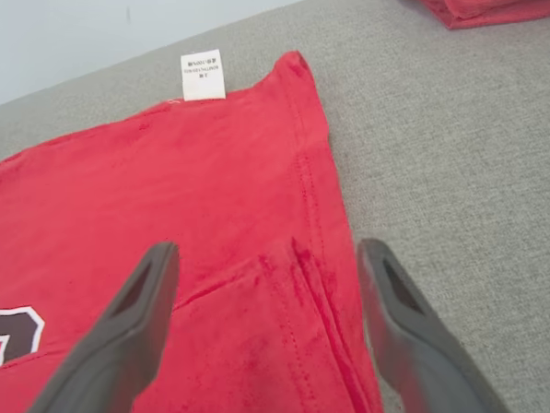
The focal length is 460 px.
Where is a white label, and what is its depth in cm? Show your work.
Position in the image: (203, 79)
Edges: (199, 52), (205, 99)
Size in pixels = sqrt((205 - 199)^2 + (99 - 52)^2) = 47 px
Actual size ≈ 3.1 cm
Distance from the camera = focal length * actual size / size in pixels = 460 * 3.1 / 47 = 30.3 cm
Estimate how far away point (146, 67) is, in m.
0.386
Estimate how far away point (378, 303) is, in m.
0.093
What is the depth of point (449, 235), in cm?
18.5
